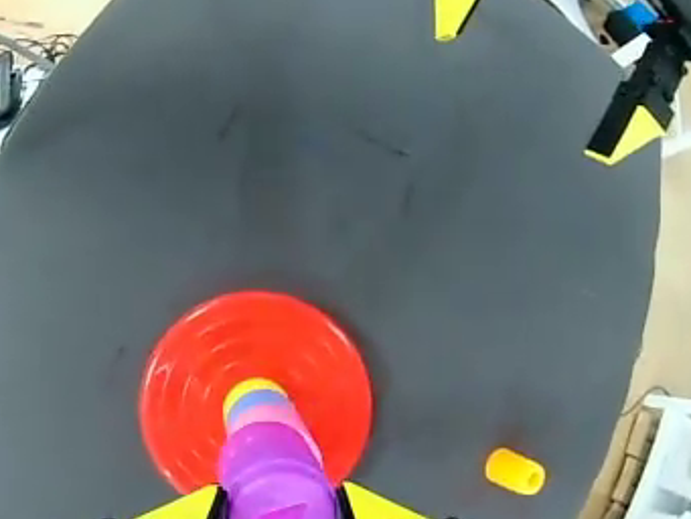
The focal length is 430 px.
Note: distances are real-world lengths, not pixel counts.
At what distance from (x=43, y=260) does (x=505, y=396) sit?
1.320ft

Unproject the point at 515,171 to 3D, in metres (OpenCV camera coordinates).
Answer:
(0.162, -0.089, 0.383)

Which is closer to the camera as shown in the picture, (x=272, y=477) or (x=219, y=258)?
(x=272, y=477)

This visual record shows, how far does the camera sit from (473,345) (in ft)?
1.13

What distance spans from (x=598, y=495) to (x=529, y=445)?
4.482 feet

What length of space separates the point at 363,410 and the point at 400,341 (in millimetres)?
65

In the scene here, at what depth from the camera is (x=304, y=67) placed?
13.87 inches

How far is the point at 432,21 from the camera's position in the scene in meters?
0.40

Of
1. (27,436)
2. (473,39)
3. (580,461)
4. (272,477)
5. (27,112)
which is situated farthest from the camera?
(473,39)

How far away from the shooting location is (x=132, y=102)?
314mm

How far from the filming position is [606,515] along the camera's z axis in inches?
47.81

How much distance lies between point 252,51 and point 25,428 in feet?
1.22

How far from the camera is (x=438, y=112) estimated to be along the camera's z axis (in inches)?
14.72

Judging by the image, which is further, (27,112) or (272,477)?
(27,112)

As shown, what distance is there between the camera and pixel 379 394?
1.049 feet

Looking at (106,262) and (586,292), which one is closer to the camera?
(106,262)

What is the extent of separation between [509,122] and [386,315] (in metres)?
0.23

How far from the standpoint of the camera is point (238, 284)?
0.31 m

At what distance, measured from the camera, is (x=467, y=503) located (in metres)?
0.32

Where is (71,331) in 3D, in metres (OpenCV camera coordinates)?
(-0.206, 0.048, 0.274)

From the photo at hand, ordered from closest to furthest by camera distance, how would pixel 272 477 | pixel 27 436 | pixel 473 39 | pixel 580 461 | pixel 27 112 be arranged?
pixel 272 477 < pixel 27 436 < pixel 27 112 < pixel 580 461 < pixel 473 39

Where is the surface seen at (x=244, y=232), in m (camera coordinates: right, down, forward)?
(-0.075, -0.022, 0.316)

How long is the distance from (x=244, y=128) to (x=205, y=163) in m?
0.04
